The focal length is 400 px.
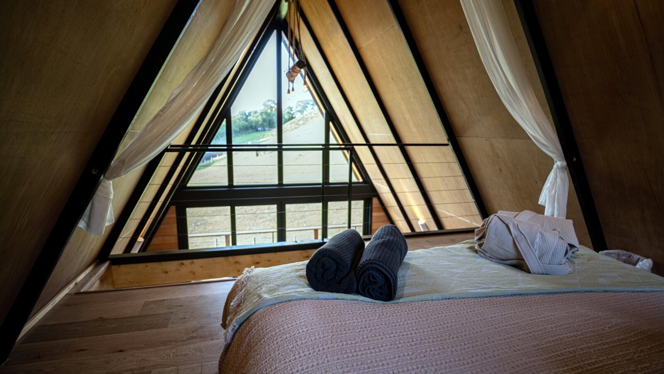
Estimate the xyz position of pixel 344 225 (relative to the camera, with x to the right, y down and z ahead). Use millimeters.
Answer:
(205, 651, 6672)

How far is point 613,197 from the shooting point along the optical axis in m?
2.37

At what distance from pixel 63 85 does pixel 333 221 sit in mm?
5635

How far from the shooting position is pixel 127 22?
5.21 ft

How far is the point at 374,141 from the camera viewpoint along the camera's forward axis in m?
5.07

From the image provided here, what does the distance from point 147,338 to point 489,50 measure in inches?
95.1

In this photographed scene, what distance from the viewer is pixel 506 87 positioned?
93.9 inches

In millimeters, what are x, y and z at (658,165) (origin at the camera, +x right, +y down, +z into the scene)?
(1637, -107, 1993)

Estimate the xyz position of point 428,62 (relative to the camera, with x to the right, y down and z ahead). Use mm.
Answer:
(755, -973, 3113)

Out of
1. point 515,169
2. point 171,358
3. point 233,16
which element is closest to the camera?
point 171,358

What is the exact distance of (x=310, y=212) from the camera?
668 cm

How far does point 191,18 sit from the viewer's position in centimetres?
208

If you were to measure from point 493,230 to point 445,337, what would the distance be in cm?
78

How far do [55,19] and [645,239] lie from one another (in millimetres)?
2922

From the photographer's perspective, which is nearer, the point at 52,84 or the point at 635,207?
the point at 52,84

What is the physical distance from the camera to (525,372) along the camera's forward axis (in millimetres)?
968

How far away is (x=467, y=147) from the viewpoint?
3416 mm

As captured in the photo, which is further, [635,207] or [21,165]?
[635,207]

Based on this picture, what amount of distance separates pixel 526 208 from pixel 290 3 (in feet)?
9.90

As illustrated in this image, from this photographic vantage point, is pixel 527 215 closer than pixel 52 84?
No

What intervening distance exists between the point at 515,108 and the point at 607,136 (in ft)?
1.66

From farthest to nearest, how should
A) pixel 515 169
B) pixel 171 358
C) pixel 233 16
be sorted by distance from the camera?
pixel 515 169, pixel 233 16, pixel 171 358

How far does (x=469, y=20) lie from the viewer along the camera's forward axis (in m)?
2.30
